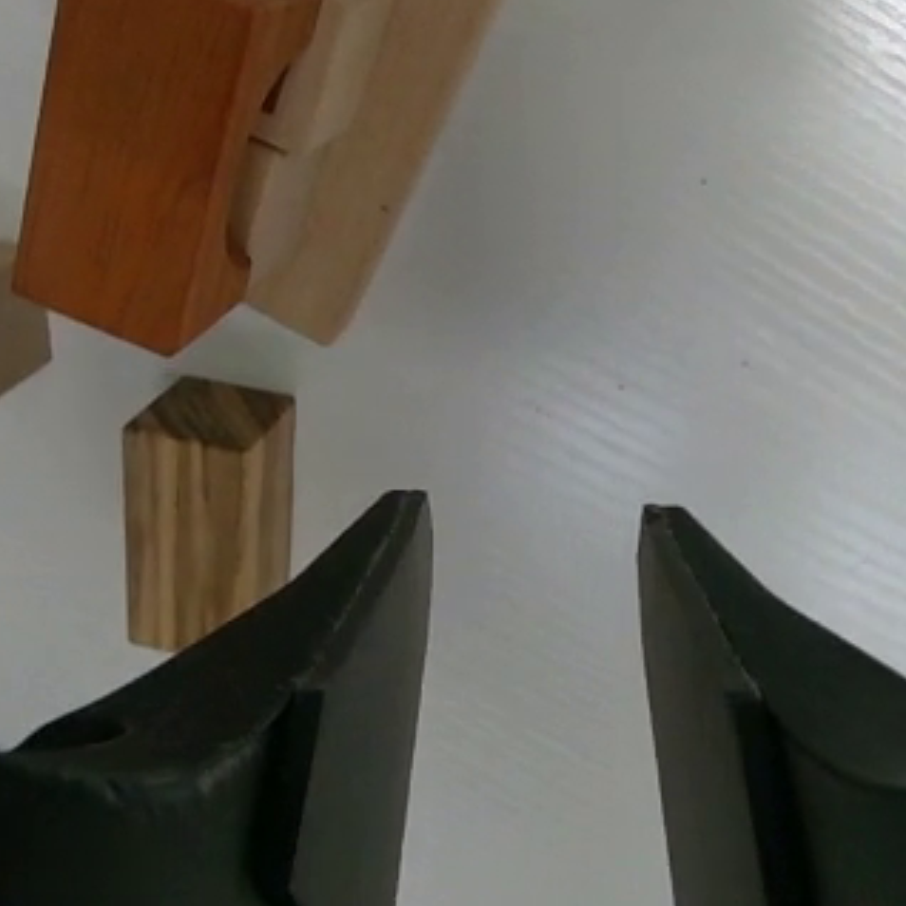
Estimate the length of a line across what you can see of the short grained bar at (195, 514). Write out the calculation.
Real span ≈ 3.9 cm
Edges: (123, 514), (292, 514)
Span in the image = 292 - 123 = 169 px
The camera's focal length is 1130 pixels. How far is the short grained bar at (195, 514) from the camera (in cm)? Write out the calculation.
Depth = focal length * real span / span in the image = 1130 * 3.9 / 169 = 26.1 cm
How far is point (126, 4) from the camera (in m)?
0.16
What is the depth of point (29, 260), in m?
0.18
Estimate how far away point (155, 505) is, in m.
0.25
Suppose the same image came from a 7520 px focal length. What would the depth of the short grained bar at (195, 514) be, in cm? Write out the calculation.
Depth = focal length * real span / span in the image = 7520 * 3.9 / 169 = 173.5 cm
